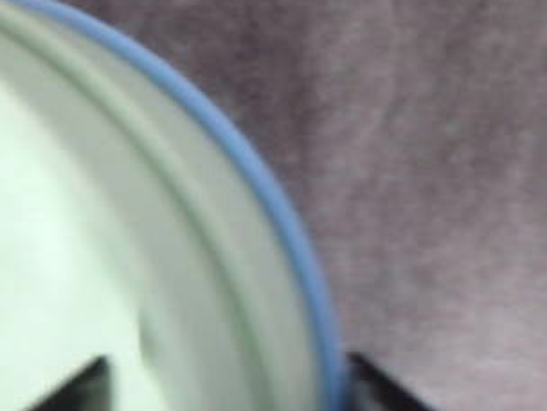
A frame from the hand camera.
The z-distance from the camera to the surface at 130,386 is 170 mm.
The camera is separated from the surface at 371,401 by 115 mm.
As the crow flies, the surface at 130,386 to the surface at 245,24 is 80 mm.
